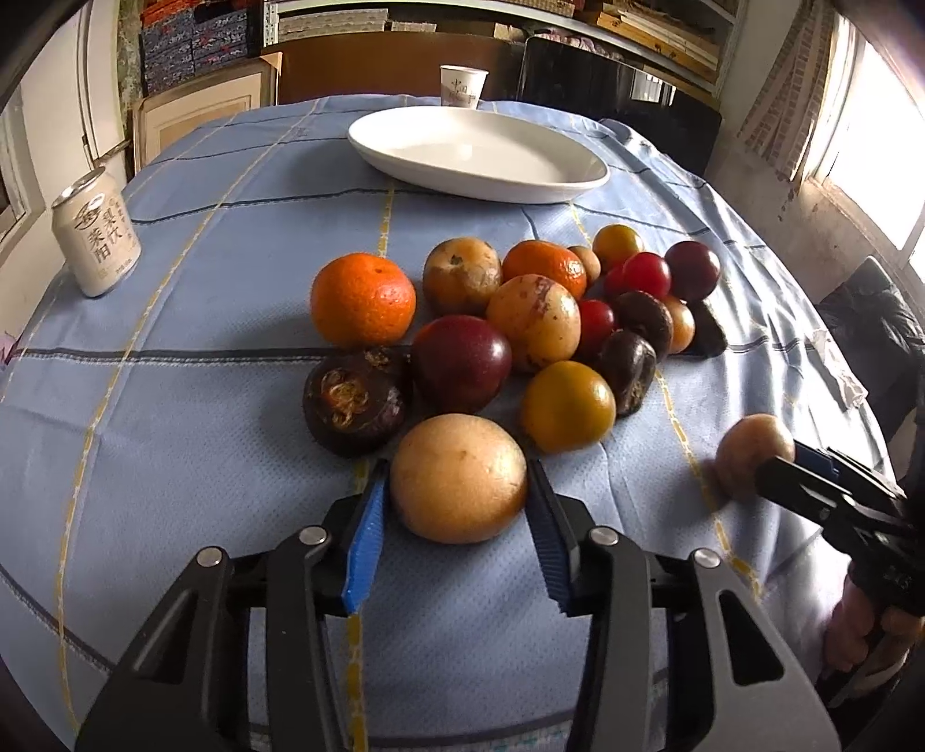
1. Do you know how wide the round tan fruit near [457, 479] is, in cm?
approx. 4.3 centimeters
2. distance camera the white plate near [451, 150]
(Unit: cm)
approx. 32.1 centimeters
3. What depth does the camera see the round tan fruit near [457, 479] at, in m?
approx. 0.102 meters
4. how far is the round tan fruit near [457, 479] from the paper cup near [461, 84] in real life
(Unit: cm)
approx. 53.8 centimeters
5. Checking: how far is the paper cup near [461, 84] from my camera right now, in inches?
approx. 15.1 inches
